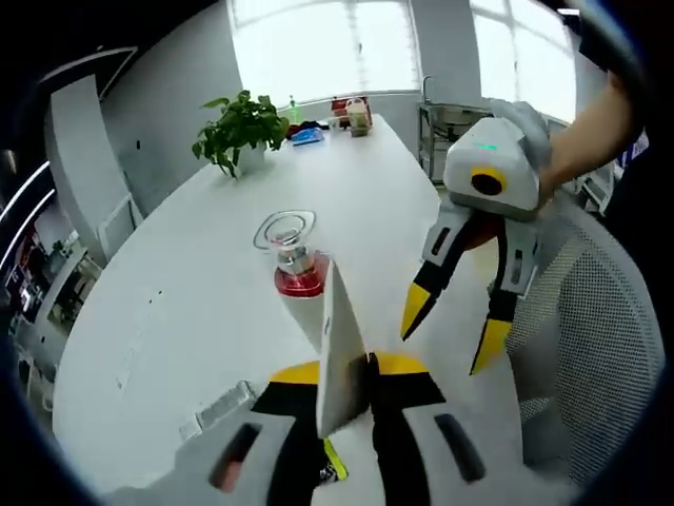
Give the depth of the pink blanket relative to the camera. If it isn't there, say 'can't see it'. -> can't see it
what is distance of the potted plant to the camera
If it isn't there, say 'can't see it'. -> Roughly 61.6 centimeters.
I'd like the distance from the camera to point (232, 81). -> Roughly 157.9 centimeters.
